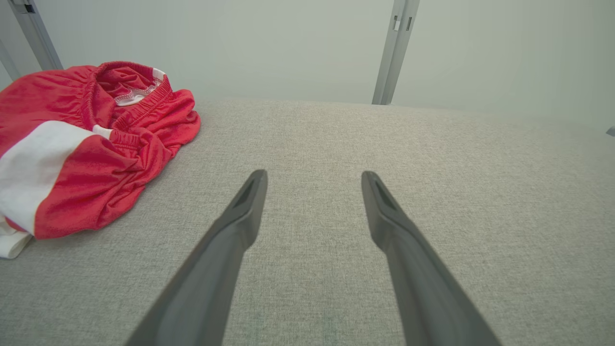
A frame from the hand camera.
Operator: How much distance separates the camera from the garment located at (81,144) (centimeters)?
Robot: 18.2
Operator: Camera distance of the spot at pixel (213,270) (centimeters)?
Robot: 6.3
Operator: State how much farther from the camera the spot at pixel (433,13) is than the spot at pixel (445,227). Measure in centimeters.
Robot: 42.4
Operator: Estimate how far from the lens the spot at pixel (554,143) is. Measure in centimeters.
Robot: 37.1
Operator: From the camera, how far is the spot at pixel (225,174) (centimeters)?
Robot: 25.8
